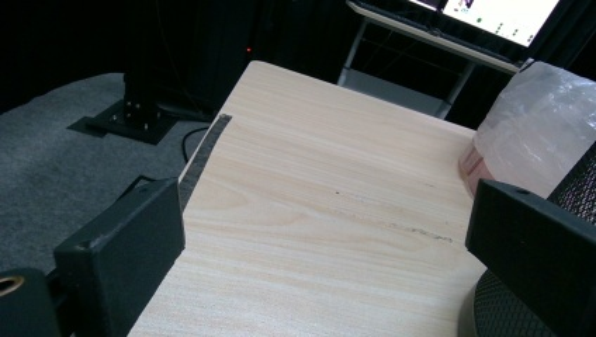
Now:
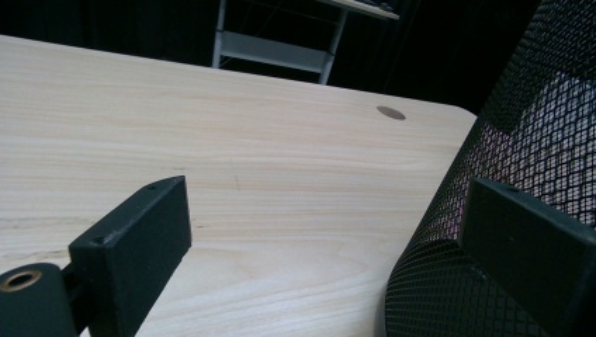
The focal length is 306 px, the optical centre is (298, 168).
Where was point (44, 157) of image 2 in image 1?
[344, 157]
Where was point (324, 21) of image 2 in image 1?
[446, 71]
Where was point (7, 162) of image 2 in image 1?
[327, 155]
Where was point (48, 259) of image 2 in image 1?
[389, 226]
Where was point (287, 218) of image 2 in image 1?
hidden
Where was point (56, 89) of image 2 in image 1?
[319, 107]
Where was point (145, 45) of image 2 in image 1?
hidden
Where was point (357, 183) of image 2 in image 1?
hidden
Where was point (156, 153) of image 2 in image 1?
[407, 169]
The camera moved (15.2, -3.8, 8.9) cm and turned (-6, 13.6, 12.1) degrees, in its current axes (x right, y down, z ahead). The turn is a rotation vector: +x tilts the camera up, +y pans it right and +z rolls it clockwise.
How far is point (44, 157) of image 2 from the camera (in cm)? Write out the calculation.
Same point in image 1: (344, 157)
Lens distortion: small
With the camera's turn undone = (344, 157) rotated by (6, -13.6, -12.1) degrees = (265, 123)
Disparity in x = 265 − 44 = 221 px
Pixels from centre = 265 − 298 = -33 px
Depth = (focal length × move right − pixels from centre × move ahead) / disparity = (306 × 15.2 − (-33) × 8.9) / 221 = (4651.2 − (-293.7)) / 221 = 4944.9 / 221 = 22.4 cm
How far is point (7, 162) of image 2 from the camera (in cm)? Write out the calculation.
Same point in image 1: (327, 155)
Lens distortion: small
With the camera's turn undone = (327, 155) rotated by (6, -13.6, -12.1) degrees = (247, 124)
Disparity in x = 247 − 7 = 240 px
Pixels from centre = 247 − 298 = -51 px
Depth = (focal length × move right − pixels from centre × move ahead) / disparity = (306 × 15.2 − (-51) × 8.9) / 240 = (4651.2 − (-453.9)) / 240 = 5105.1 / 240 = 21.3 cm
